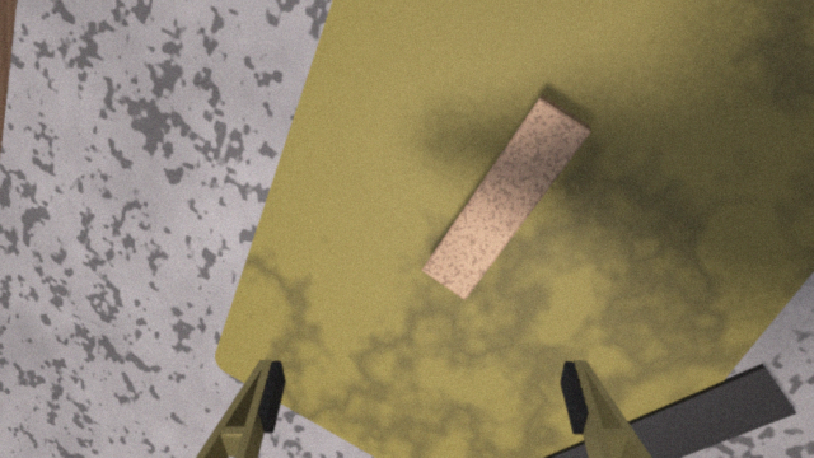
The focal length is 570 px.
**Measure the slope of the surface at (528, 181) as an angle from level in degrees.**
0 deg

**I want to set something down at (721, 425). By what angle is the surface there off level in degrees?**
0 deg

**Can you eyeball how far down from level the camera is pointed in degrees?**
66 deg

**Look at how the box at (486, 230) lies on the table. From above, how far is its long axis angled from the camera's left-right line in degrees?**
59 deg

